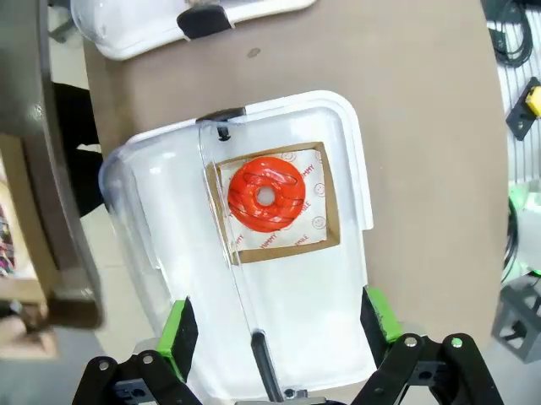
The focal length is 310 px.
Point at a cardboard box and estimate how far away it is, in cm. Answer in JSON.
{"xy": [254, 255], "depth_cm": 38.9}
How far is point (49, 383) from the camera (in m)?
1.779
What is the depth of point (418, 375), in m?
0.087
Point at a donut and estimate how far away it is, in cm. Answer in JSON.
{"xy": [267, 177], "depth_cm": 35.4}
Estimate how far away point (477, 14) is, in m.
0.312
